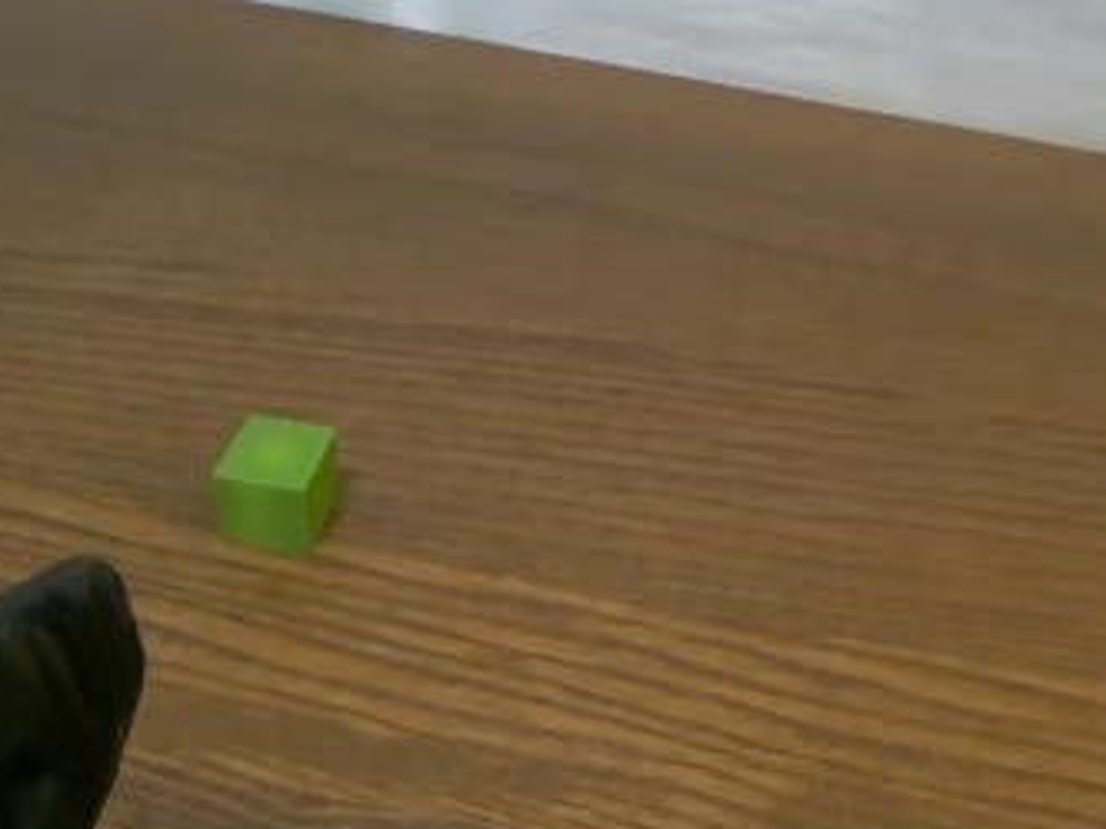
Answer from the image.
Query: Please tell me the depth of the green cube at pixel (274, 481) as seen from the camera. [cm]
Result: Approx. 30.4 centimetres
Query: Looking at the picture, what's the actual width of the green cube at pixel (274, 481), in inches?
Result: Approx. 1.3 inches
